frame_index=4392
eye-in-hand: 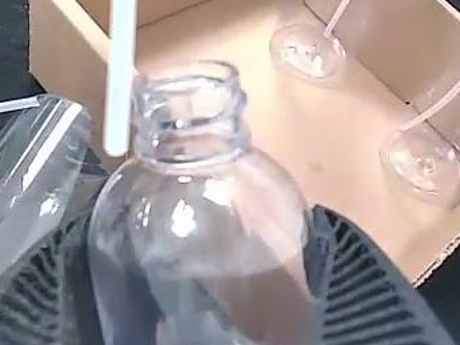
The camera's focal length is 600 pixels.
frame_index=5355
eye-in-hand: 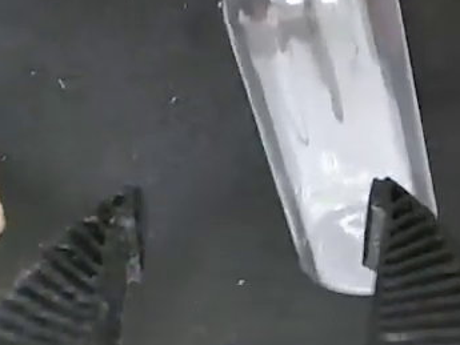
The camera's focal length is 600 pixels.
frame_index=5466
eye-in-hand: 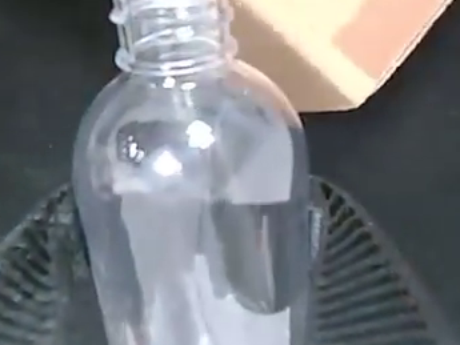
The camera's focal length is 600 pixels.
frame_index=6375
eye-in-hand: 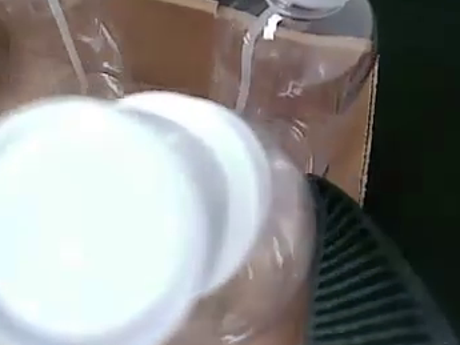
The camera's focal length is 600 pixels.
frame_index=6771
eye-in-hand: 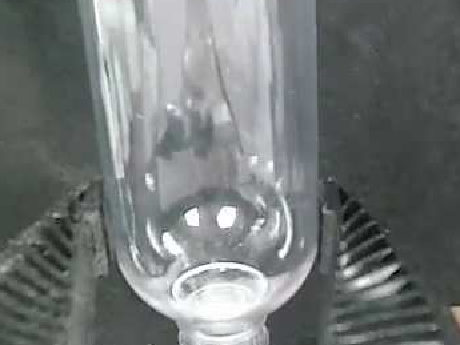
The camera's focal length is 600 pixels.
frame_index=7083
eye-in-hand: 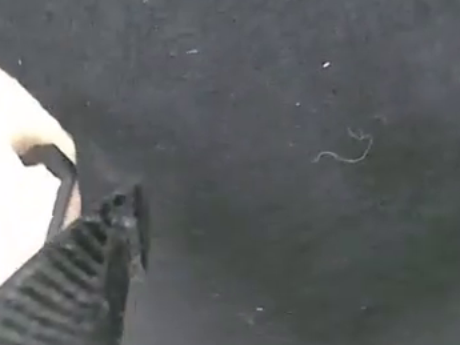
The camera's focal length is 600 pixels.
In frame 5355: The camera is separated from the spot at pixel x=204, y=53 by 0.177 metres.
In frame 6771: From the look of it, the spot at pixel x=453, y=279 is 0.181 metres from the camera.
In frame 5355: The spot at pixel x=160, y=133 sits 0.191 metres from the camera.
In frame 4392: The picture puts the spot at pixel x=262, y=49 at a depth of 0.281 metres.
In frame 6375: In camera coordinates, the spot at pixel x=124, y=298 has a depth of 0.066 metres.
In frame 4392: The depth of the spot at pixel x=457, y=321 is 0.234 metres.
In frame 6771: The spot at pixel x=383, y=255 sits 0.124 metres from the camera.
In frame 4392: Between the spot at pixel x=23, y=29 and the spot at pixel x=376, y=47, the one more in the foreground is the spot at pixel x=23, y=29.
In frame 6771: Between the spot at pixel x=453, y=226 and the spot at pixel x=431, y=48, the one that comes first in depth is the spot at pixel x=431, y=48.
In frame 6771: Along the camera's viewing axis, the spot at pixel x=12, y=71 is 0.145 metres out.
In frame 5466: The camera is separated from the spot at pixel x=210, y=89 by 0.124 metres.
